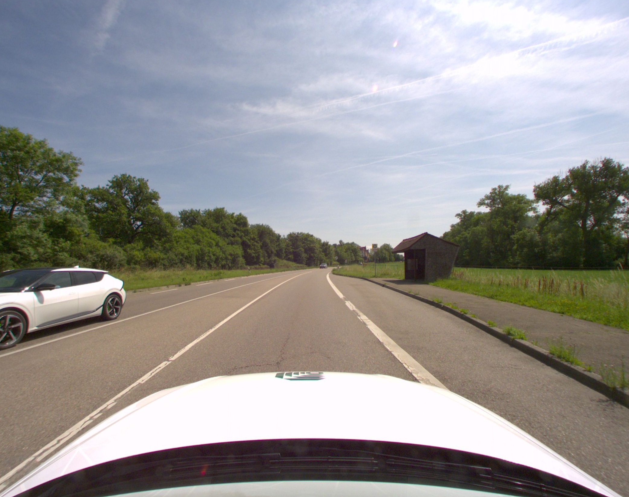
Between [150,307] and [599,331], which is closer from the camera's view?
[599,331]

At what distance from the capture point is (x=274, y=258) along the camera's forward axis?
7044cm

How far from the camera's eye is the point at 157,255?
31.1 metres

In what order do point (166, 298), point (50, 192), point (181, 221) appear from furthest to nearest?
point (181, 221), point (50, 192), point (166, 298)

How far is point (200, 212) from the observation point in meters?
52.3

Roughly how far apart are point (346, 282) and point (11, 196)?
24.0 meters

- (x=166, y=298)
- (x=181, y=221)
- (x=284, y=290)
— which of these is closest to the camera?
(x=166, y=298)

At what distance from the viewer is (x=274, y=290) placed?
1695cm

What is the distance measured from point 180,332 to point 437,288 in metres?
12.9

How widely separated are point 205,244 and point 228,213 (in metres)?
14.7

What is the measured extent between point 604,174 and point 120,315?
11492 cm

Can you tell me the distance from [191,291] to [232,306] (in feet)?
26.6

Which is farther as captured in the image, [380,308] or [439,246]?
[439,246]

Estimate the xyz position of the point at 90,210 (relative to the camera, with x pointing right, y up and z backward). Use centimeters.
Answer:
(-2631, 437, -3286)

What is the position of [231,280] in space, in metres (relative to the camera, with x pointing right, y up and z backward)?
(-8.25, -3.12, -28.24)

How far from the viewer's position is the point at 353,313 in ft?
29.3

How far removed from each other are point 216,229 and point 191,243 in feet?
34.5

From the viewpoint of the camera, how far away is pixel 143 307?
10694mm

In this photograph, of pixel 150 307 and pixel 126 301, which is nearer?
pixel 126 301

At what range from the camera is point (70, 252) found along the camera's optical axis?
23230 millimetres

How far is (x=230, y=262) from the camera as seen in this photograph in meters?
51.6

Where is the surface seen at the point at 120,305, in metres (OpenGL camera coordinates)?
(-5.85, -1.70, -8.36)

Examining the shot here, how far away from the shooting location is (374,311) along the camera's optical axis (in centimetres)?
934
